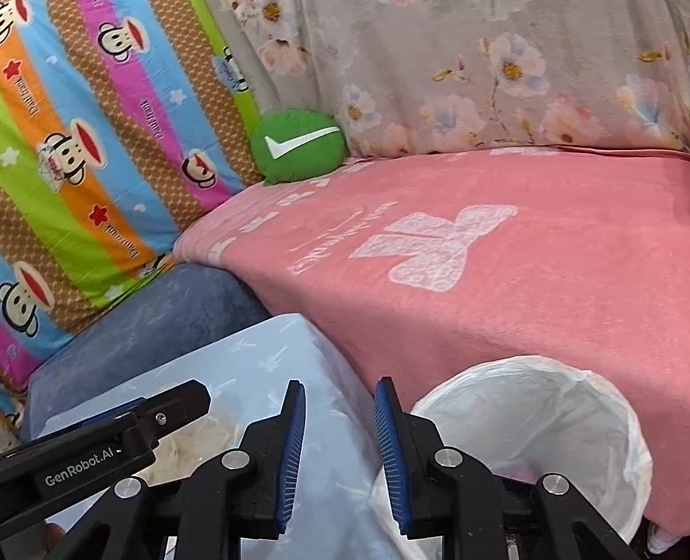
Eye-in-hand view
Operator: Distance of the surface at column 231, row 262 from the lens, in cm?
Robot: 83.7 cm
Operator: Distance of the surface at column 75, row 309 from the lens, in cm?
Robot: 87.2 cm
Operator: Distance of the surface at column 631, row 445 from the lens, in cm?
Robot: 20.7 cm
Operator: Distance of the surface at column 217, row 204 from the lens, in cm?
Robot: 121.0 cm
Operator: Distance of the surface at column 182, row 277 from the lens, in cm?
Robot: 97.8 cm
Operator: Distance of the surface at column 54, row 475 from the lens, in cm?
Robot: 6.7 cm
